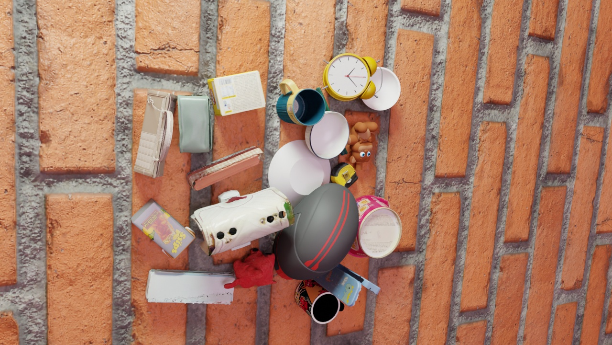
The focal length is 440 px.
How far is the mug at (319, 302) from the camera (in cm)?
113.3
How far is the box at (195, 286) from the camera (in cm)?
101.0
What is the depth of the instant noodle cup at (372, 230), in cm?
118.5
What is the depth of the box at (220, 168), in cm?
101.3
